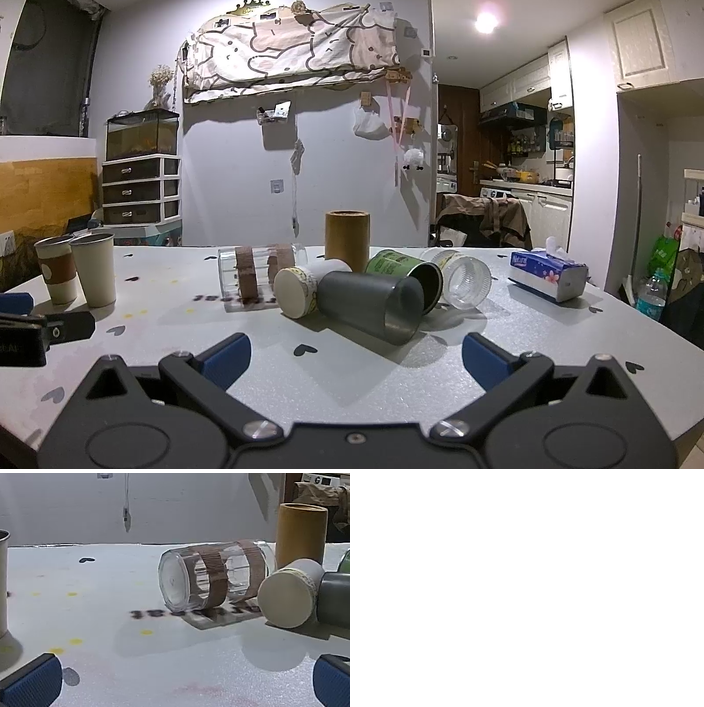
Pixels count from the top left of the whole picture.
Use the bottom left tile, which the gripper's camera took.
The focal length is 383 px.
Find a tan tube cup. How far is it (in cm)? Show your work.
Pixel: (300, 534)
Endpoints: (276, 536), (325, 540)
Apparent size = √((325 − 276)² + (540 − 536)²) = 49 px
True size ≈ 7.0 cm
Distance = focal length × true size / apparent size = 383 × 7.0 / 49 = 54.7 cm
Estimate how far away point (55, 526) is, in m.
1.346
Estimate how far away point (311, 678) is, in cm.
32.2
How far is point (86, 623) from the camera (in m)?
0.424
